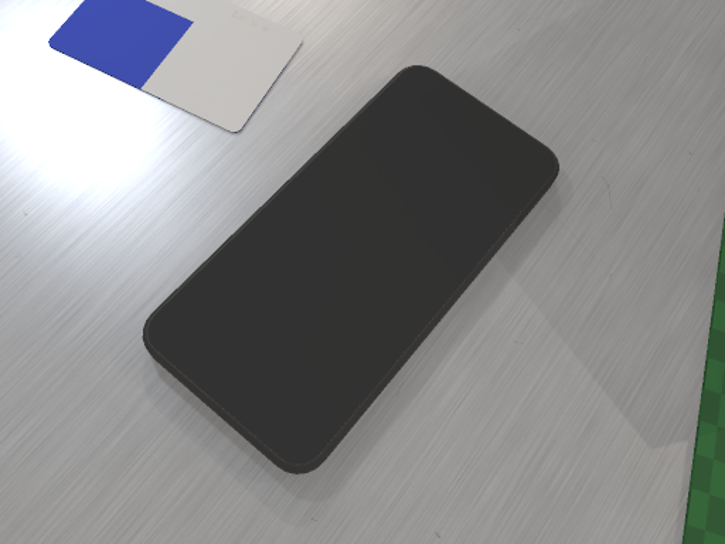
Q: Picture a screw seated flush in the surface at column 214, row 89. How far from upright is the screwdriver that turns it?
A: 0°.
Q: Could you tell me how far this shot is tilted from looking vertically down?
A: 24°.
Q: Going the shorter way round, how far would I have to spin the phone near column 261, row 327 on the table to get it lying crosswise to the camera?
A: 51°.
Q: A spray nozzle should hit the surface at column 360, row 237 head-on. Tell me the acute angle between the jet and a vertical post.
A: 0°.
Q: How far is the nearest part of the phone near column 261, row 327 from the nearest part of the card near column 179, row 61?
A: 3.0 cm.
